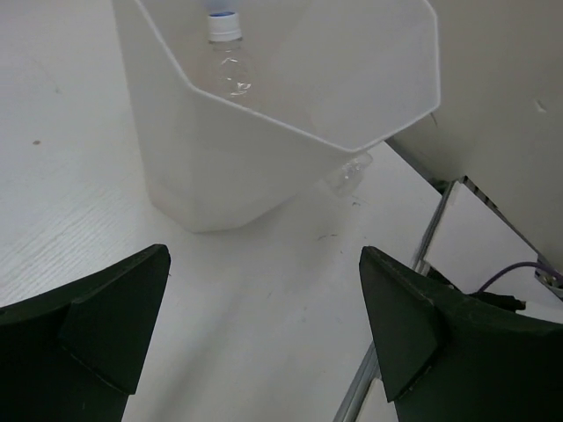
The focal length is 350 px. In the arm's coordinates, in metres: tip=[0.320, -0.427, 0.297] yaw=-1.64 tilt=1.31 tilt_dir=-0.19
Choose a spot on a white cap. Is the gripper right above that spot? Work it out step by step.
White cap: pixel (223, 24)
Where the gripper would land: (170, 316)
Error right in the picture ≈ -0.008 m (measured in the arm's xy plane; from this camera angle, the point appears right of the landing spot)
Error up in the picture ≈ 0.239 m
Picture right, in the arm's axes = (cos(yaw), sin(yaw)) = (cos(-1.64), sin(-1.64)) = (-0.069, -0.998)
Picture up, in the arm's axes = (-sin(yaw), cos(yaw)) = (0.998, -0.069)
Move = error right · picture right + error up · picture up = -0.008 · (-0.069, -0.998) + 0.239 · (0.998, -0.069) = (0.239, -0.009) m
Target = tip + move = (0.320, -0.427) + (0.239, -0.009) = (0.559, -0.436) m
Distance to move = √(0.239² + (-0.009)²) = 0.239 m
Lined up (within 0.02 m)? 0.239 ≥ 0.02, so no
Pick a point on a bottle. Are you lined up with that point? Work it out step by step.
Bottle: pixel (227, 72)
Where the gripper would land: (170, 316)
Error right in the picture ≈ 0.006 m
Error up in the picture ≈ 0.216 m
Picture right, in the arm's axes = (cos(yaw), sin(yaw)) = (cos(-1.64), sin(-1.64)) = (-0.069, -0.998)
Picture up, in the arm's axes = (-sin(yaw), cos(yaw)) = (0.998, -0.069)
Move = error right · picture right + error up · picture up = 0.006 · (-0.069, -0.998) + 0.216 · (0.998, -0.069) = (0.215, -0.021) m
Target = tip + move = (0.320, -0.427) + (0.215, -0.021) = (0.535, -0.448) m
Distance to move = √(0.215² + (-0.021)²) = 0.216 m
Lined up (within 0.02 m)? 0.216 ≥ 0.02, so no
